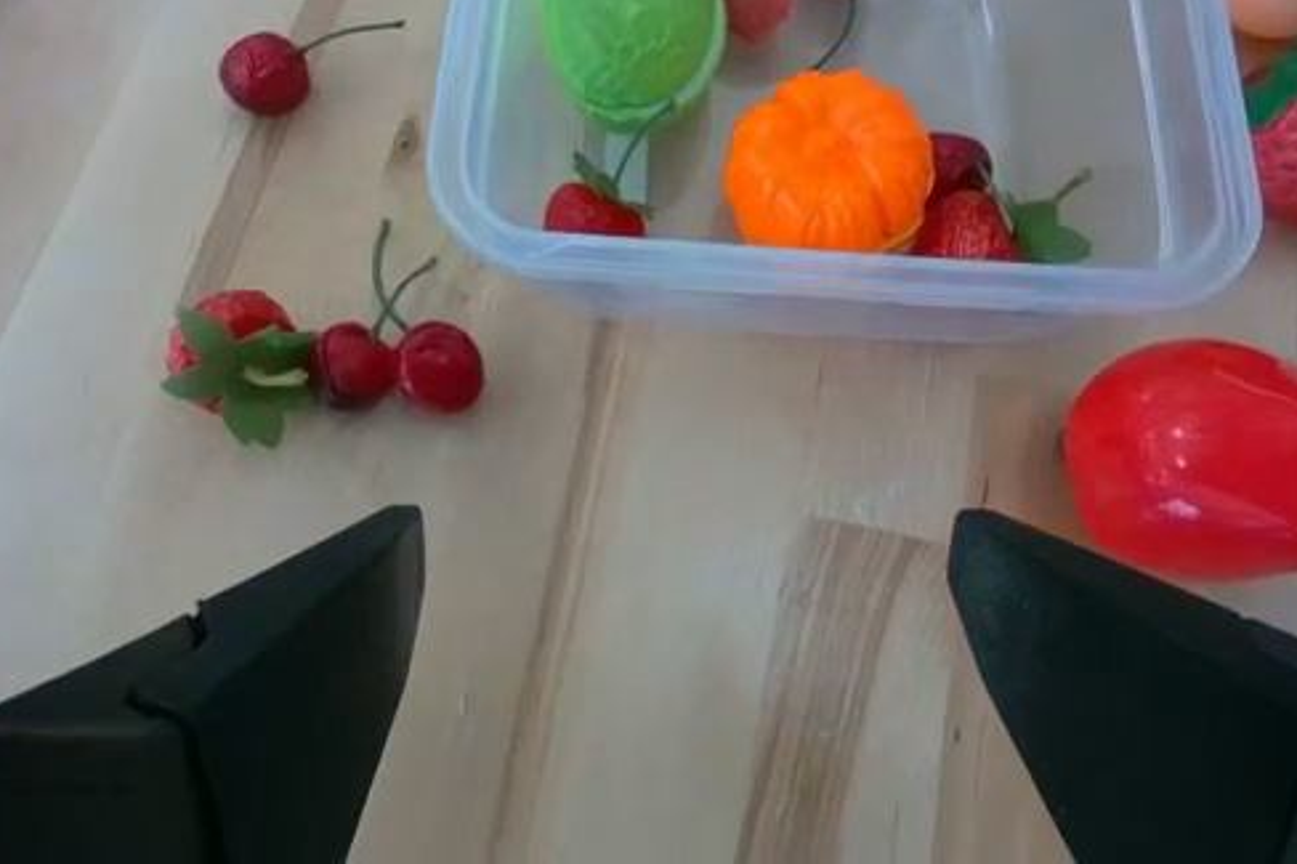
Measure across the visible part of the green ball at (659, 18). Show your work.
Actual span ≈ 4.8 cm
Opposite edges: (543, 18), (724, 18)
Apparent span = 724 - 543 = 181 px
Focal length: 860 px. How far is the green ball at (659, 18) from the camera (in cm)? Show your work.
Depth = focal length * actual span / apparent span = 860 * 4.8 / 181 = 22.8 cm
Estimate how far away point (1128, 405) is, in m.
0.19
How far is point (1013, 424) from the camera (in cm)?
22.8
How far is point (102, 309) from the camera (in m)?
0.24
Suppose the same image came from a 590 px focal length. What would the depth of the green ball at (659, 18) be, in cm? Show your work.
Depth = focal length * actual span / apparent span = 590 * 4.8 / 181 = 15.6 cm
